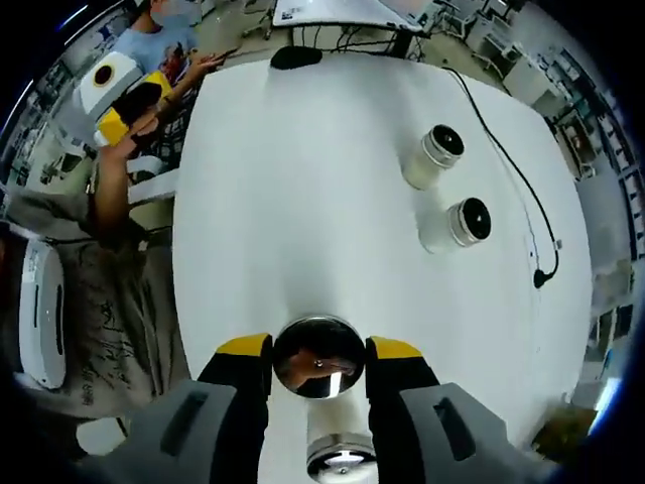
What depth does the camera see the point at (335, 176) at (cm)? Reply in plain English.
=> The point at (335, 176) sits 26.3 cm from the camera.
From the camera, how far is the point at (222, 319) (cm)? Reply in plain English.
=> Looking through the camera, the point at (222, 319) is about 22.3 cm away.
Please report the distance between the lens and the point at (301, 183). Measure in cm. Reply in plain English.
=> The distance between the lens and the point at (301, 183) is 26.0 cm.
